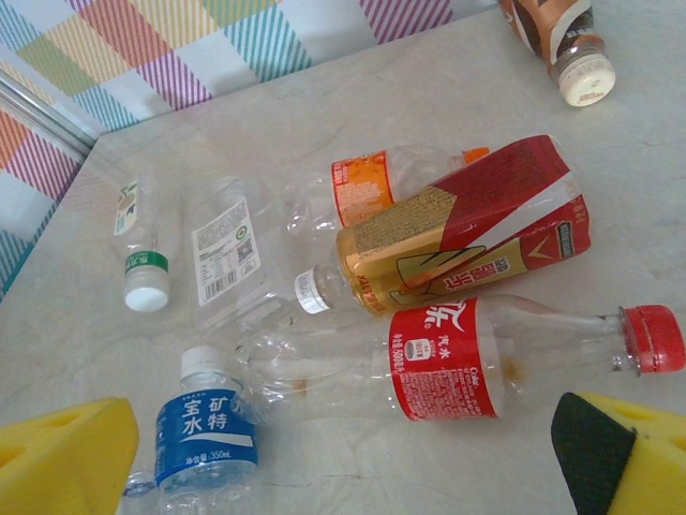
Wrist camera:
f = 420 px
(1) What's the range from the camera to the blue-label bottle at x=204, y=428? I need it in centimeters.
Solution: 25.6 cm
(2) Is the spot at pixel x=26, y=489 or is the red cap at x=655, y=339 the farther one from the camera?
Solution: the red cap at x=655, y=339
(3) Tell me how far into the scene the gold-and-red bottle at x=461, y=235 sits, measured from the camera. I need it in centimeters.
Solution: 23.1 cm
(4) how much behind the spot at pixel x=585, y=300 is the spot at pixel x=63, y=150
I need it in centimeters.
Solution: 52.5 cm
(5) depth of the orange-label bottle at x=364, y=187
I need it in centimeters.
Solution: 29.8 cm
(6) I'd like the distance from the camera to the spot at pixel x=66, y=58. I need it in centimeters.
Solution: 60.8 cm
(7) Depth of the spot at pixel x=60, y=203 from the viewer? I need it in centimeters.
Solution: 69.1 cm
